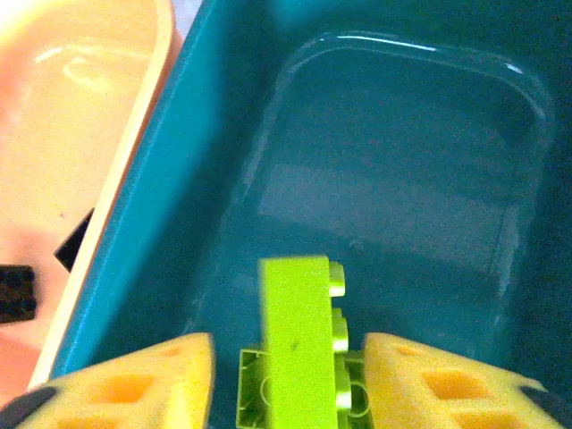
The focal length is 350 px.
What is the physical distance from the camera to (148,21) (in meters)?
0.177

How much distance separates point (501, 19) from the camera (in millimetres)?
147

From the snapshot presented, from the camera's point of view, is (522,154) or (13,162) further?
(13,162)

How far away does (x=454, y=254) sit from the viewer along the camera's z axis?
158mm

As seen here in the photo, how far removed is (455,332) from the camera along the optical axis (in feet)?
0.500

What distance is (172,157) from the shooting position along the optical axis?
14.0 cm

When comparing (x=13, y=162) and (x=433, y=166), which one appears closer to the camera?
(x=433, y=166)

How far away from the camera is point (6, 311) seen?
184 millimetres

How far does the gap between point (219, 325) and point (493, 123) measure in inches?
6.45

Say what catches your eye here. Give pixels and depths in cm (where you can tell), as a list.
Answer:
- dark teal tray (402,179): 17.0 cm
- lime green lego (299,340)

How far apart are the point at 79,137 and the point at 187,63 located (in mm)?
122

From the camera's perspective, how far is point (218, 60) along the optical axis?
14.8cm

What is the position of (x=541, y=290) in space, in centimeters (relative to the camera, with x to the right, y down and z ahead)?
(10.0, 2.8, 13.6)

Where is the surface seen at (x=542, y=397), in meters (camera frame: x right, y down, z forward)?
(0.044, 0.031, 0.060)

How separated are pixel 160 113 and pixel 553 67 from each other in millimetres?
164

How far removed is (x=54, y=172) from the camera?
0.703ft

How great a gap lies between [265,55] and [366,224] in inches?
3.81

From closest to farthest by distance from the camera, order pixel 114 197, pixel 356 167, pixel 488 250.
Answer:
1. pixel 114 197
2. pixel 488 250
3. pixel 356 167
